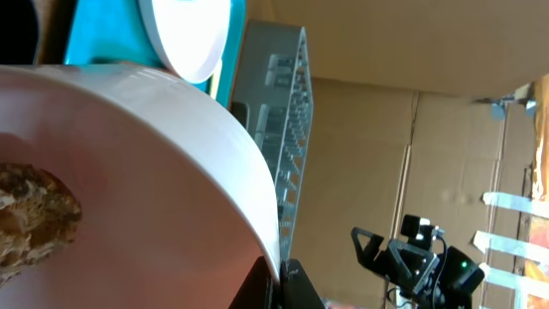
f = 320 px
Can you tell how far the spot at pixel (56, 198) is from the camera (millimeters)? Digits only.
126

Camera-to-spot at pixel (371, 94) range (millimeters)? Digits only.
1241

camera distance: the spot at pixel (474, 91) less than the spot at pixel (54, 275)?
nope

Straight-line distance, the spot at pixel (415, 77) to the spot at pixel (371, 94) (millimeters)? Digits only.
195

